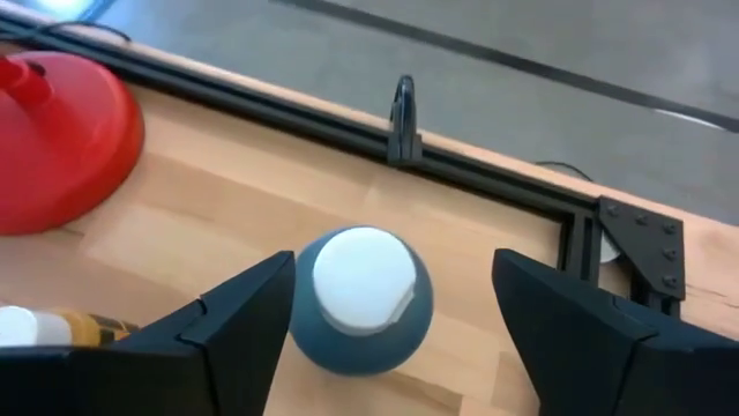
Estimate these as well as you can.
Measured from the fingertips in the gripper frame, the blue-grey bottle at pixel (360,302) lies 1.2 centimeters left, 0.6 centimeters down and 0.8 centimeters back.
